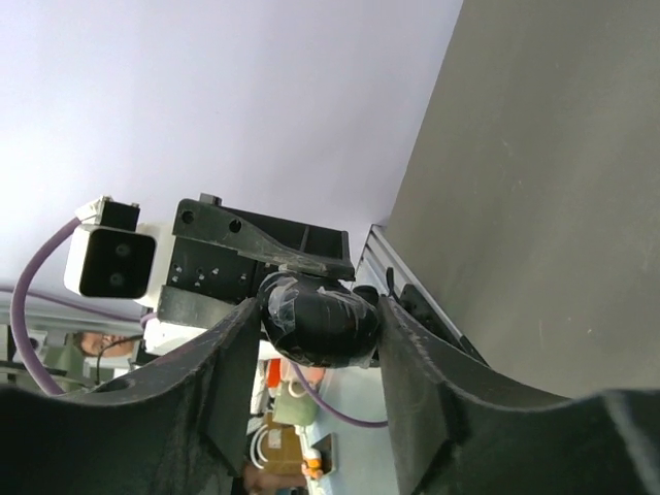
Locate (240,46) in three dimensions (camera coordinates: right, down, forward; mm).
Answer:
(-138, -315, 620)

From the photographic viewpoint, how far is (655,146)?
0.995ft

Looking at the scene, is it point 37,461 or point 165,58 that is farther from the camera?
point 165,58

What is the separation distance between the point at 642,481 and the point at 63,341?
92.7cm

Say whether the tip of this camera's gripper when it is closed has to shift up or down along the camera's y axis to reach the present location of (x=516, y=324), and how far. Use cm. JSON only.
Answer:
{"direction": "down", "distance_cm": 5.5}

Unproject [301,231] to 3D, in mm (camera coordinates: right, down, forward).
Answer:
(-17, -11, 241)

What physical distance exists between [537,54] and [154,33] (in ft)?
1.709

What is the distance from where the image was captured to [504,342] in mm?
420

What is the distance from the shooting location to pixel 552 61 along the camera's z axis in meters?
0.417

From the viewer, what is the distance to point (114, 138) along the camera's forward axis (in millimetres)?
640

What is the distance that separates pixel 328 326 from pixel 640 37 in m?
0.381

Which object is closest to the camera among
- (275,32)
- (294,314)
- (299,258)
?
(294,314)

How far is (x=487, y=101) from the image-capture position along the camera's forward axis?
0.512 metres

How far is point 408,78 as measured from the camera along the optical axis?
0.688 metres

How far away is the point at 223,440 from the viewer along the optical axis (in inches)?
3.55

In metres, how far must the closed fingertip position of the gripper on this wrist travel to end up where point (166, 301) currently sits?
0.126

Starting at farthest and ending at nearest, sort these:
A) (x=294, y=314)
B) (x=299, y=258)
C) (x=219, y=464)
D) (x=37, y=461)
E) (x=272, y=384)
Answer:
(x=272, y=384), (x=299, y=258), (x=294, y=314), (x=219, y=464), (x=37, y=461)

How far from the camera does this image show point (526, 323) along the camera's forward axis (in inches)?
15.56

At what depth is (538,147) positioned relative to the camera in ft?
1.367

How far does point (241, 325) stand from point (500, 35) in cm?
54.9

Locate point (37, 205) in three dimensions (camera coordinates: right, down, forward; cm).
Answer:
(-48.5, -7.5, 66.2)

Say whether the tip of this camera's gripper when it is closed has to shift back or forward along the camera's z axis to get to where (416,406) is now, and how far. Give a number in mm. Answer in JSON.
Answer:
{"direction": "back", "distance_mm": 62}

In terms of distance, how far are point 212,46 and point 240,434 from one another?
25.15 inches

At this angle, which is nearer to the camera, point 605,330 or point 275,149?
point 605,330

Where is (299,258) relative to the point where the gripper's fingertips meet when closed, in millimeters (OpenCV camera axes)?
(-10, -17, 34)

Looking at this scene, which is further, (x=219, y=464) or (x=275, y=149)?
(x=275, y=149)

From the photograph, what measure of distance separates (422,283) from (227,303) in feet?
1.354
